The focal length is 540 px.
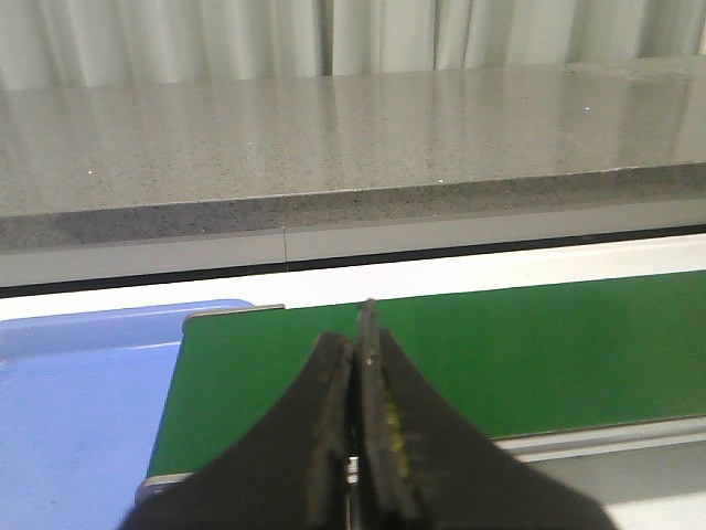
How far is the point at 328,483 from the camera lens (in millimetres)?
62

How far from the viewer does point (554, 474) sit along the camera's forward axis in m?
0.35

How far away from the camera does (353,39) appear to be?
108.2 centimetres

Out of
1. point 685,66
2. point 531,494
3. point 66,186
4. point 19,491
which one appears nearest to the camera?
point 531,494

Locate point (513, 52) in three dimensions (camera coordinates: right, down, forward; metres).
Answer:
(0.339, -0.400, 1.158)

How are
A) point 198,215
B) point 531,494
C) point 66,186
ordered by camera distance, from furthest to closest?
point 66,186 > point 198,215 > point 531,494

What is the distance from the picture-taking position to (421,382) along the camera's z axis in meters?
0.09

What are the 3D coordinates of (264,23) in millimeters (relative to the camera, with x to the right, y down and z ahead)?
(-175, -421, 1059)

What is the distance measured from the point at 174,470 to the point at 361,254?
353 millimetres

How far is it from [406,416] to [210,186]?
0.56m

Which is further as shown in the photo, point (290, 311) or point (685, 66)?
point (685, 66)

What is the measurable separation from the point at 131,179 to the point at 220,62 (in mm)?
543

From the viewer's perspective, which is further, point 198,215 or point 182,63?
point 182,63

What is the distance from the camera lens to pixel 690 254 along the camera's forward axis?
2.028ft

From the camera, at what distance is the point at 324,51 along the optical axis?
3.587ft

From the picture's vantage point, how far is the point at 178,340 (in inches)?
19.78

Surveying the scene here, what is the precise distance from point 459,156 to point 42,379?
496mm

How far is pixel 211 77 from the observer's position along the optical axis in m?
1.10

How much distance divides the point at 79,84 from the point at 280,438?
1.19m

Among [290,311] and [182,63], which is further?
[182,63]

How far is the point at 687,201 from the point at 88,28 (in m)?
1.02

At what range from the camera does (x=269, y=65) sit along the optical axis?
1.10 meters

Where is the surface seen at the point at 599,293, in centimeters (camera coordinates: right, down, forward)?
(19.9, 4.3, 44.2)
